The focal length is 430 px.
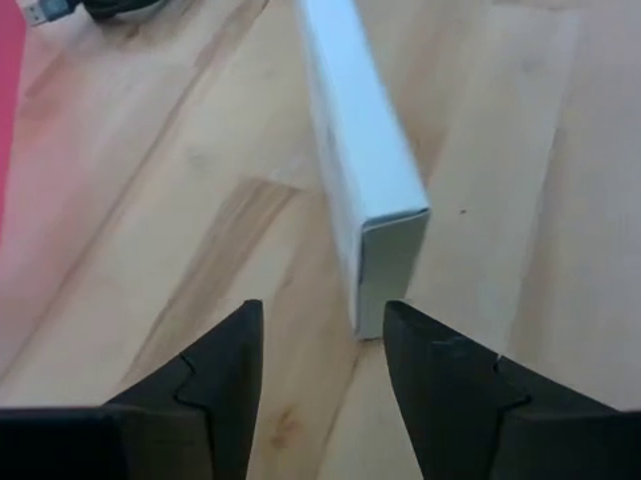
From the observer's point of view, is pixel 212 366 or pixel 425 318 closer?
pixel 212 366

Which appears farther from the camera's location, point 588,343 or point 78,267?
point 78,267

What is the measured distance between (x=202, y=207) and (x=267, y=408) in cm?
9.9

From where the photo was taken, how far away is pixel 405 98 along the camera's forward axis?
8.97 inches

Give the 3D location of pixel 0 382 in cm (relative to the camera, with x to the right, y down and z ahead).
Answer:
(-13.7, 6.1, 17.2)

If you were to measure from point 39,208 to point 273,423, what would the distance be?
16.6 centimetres

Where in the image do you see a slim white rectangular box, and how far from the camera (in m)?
[359,174], 0.100 m

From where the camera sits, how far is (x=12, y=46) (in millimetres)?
272

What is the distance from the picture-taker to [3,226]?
21.2cm

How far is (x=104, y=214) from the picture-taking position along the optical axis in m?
0.21

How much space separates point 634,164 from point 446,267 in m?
0.10

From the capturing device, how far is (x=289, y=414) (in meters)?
0.16

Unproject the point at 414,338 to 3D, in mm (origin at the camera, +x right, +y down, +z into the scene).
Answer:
(18, 19, 86)

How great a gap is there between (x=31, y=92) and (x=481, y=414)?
0.31 m

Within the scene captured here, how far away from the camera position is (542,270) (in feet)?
0.58

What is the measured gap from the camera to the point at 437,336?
3.35 inches

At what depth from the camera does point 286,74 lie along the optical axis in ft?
0.81

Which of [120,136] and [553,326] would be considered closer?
[553,326]
